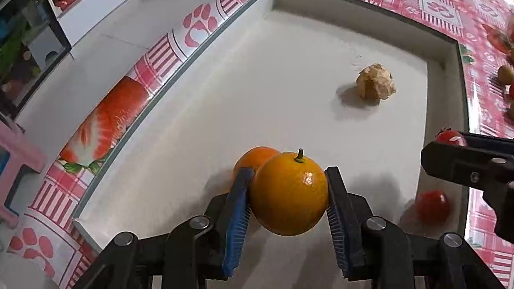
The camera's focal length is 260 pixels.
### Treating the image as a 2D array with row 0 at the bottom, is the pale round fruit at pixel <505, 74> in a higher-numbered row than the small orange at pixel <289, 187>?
yes

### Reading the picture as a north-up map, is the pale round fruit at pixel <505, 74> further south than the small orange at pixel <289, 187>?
no

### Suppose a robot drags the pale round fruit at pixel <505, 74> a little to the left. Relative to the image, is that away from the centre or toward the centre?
toward the centre

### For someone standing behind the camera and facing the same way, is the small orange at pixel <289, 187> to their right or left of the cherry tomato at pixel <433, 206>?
left

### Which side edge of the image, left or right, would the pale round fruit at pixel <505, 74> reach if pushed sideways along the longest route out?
left

